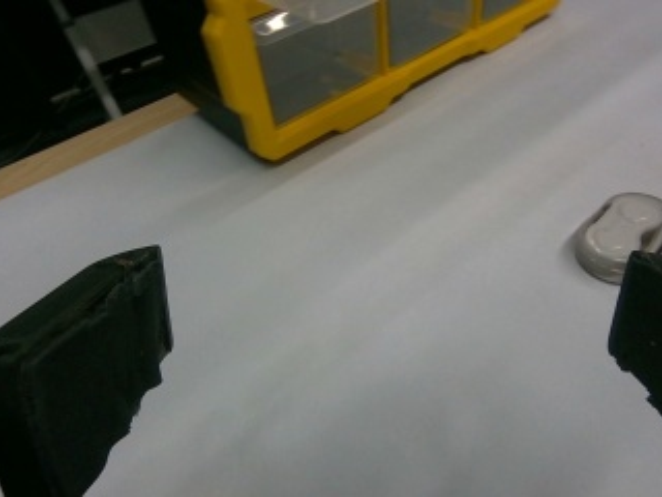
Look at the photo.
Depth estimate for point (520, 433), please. 19.5 centimetres
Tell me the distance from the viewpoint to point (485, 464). 18.9 centimetres
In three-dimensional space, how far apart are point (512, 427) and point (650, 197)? 16.7 centimetres
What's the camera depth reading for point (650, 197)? 25.8 centimetres
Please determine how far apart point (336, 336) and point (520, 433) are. 10.0 centimetres
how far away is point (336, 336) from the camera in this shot 24.3 centimetres
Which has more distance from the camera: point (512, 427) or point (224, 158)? point (224, 158)
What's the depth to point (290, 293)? 26.8 centimetres
